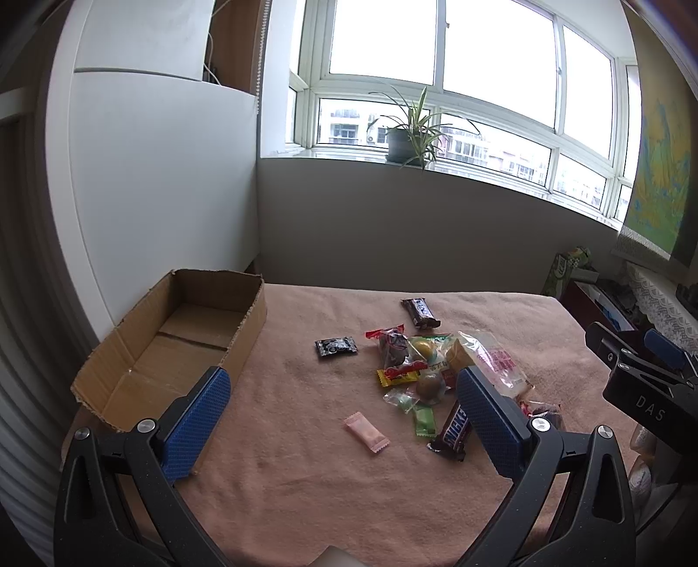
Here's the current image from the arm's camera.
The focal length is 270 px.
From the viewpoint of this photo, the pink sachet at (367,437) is 237 mm away.
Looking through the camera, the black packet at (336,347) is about 331 mm away.
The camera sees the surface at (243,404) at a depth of 258 mm.
